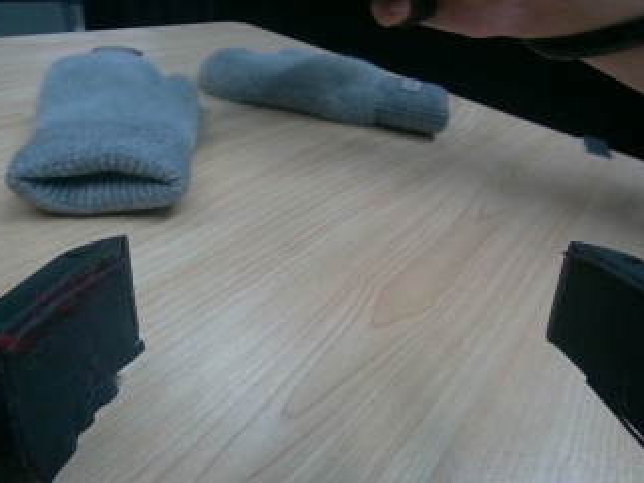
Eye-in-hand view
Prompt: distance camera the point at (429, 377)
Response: 171mm

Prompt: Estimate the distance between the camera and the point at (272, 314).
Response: 184mm

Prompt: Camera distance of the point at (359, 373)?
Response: 167mm

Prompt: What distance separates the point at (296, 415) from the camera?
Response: 148mm

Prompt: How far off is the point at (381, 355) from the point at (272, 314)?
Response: 47mm

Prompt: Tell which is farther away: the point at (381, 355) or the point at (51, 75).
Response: the point at (51, 75)

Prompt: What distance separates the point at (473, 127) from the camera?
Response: 418mm

